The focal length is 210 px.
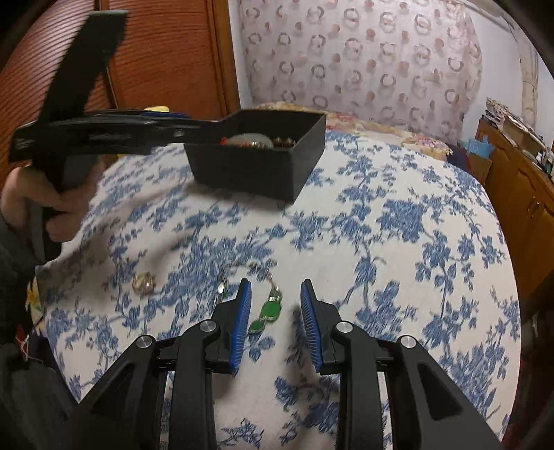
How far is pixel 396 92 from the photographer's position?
136.5cm

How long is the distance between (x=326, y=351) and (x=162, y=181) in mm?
289

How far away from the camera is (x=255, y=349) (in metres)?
0.118

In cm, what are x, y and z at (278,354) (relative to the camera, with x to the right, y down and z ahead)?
(0.1, 7.3, 11.5)

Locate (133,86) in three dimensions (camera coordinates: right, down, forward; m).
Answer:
(-0.625, -0.648, 0.606)

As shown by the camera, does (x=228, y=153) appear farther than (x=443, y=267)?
Yes

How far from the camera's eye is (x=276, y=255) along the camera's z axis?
0.544ft

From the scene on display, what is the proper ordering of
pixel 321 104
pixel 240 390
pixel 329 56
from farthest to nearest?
pixel 321 104 > pixel 329 56 > pixel 240 390

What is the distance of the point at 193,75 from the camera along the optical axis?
2.895ft

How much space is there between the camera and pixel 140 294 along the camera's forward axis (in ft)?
0.482

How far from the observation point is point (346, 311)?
0.427ft

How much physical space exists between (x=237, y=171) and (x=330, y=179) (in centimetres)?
10.4

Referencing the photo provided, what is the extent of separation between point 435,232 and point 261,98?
2.344m

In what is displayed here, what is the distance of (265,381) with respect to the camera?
103mm

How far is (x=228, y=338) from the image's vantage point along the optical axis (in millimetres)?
75

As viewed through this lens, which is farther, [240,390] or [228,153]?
[228,153]

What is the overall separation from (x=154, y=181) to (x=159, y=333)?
22.5cm

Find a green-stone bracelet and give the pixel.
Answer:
(268, 313)

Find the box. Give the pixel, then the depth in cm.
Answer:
(256, 166), 19.0 cm
